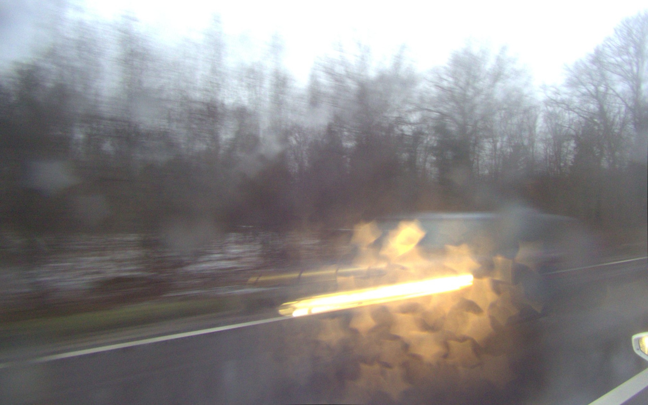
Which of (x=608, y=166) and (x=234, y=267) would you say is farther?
(x=608, y=166)

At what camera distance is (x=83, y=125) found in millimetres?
8856

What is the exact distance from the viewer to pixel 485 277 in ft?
12.6

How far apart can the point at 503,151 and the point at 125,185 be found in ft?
58.0

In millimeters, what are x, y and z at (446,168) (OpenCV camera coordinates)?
(7184, -2087, 19944)

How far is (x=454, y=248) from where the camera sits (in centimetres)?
439

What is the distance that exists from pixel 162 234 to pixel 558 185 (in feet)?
76.9

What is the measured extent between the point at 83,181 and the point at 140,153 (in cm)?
170

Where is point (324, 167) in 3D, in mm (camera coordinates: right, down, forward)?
(-77, -1259, 11700)

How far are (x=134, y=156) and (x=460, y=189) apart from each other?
51.2 ft

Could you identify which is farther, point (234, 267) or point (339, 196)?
point (234, 267)

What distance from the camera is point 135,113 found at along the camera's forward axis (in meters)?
8.73

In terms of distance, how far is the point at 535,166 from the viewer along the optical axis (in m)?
25.8

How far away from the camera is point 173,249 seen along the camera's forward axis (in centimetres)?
950

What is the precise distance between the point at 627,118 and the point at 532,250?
111 feet

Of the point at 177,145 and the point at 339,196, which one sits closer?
the point at 177,145

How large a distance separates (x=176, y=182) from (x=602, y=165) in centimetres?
3180

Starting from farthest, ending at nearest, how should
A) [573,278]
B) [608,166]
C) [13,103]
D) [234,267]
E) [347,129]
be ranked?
[608,166] → [234,267] → [347,129] → [13,103] → [573,278]

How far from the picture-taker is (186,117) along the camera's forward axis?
9803mm

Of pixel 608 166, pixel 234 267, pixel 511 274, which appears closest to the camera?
pixel 511 274

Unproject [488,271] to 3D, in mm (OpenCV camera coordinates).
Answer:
(1806, 716, 3706)

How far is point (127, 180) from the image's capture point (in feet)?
34.0

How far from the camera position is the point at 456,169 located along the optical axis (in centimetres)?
1988
